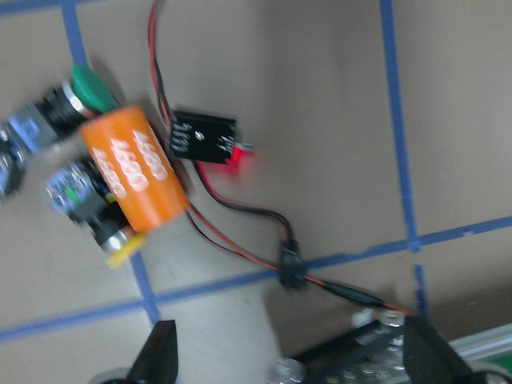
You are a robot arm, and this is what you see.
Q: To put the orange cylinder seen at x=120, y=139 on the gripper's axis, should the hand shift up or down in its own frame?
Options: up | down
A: up
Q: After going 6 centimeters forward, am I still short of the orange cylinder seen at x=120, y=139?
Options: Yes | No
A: Yes
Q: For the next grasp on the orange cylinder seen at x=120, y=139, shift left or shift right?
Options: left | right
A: left
